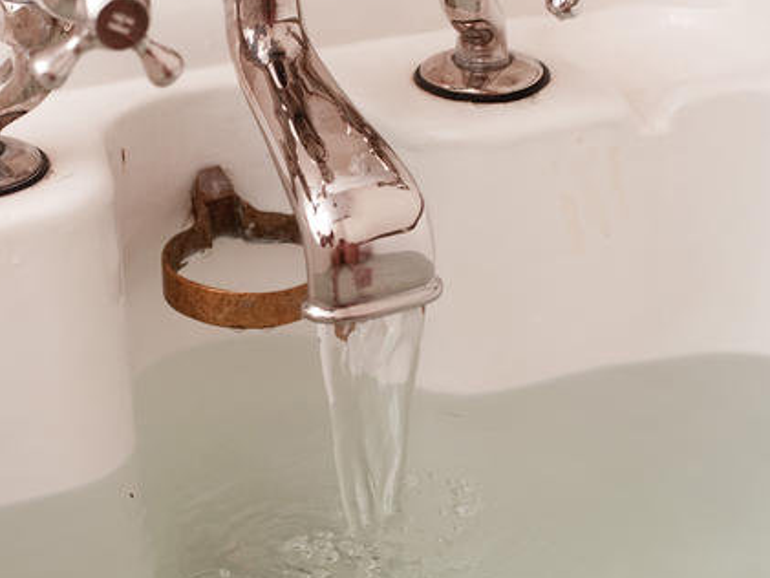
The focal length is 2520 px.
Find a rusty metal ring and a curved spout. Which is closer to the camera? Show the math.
Rusty metal ring: at (203, 235), depth ≈ 97.0 cm
Curved spout: at (326, 158), depth ≈ 83.0 cm
Depths: 83.0 < 97.0
Closer: curved spout
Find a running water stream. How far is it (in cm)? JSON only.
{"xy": [370, 410], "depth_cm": 87.3}
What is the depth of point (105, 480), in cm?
90.9
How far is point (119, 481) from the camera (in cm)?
91.3
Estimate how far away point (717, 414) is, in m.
0.964
